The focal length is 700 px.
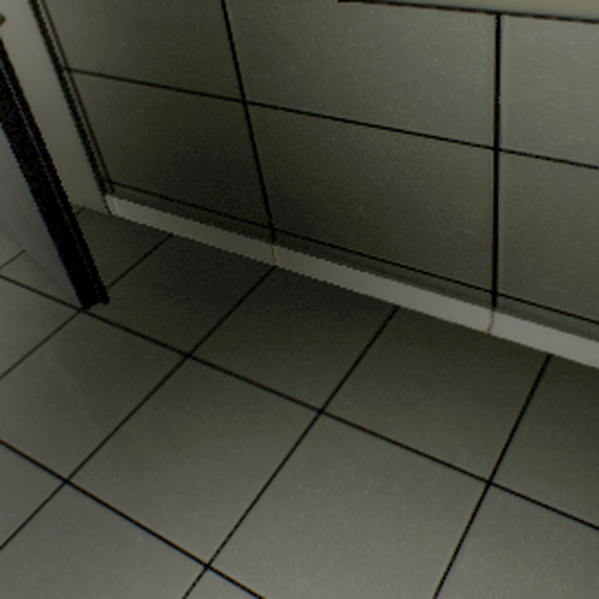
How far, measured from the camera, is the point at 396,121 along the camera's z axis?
185 cm

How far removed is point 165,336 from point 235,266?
39 cm

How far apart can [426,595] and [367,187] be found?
3.56ft

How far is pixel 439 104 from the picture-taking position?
5.68ft

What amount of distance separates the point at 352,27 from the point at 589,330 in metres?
1.05

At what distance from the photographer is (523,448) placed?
1.83 m

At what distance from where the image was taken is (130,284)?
2598mm

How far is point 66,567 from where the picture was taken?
5.96 feet

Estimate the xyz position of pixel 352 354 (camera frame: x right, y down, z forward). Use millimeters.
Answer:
(169, 155, 2171)

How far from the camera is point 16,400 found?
2.26 meters

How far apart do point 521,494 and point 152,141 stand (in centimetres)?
169

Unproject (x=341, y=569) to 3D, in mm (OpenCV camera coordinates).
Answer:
(104, 607, 1691)

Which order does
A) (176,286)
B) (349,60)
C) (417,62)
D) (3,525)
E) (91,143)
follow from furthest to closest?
1. (91,143)
2. (176,286)
3. (3,525)
4. (349,60)
5. (417,62)

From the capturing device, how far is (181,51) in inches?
84.4

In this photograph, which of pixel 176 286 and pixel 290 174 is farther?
pixel 176 286

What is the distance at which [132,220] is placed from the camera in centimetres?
291

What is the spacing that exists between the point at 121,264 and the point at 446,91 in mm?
1487

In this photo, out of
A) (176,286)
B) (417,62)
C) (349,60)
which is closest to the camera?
(417,62)

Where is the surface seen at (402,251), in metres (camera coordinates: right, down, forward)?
(0.33, -0.16, 2.15)

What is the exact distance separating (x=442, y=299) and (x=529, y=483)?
62 cm

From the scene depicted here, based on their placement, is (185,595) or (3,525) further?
(3,525)

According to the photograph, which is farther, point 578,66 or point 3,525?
point 3,525

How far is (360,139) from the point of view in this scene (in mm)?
1958
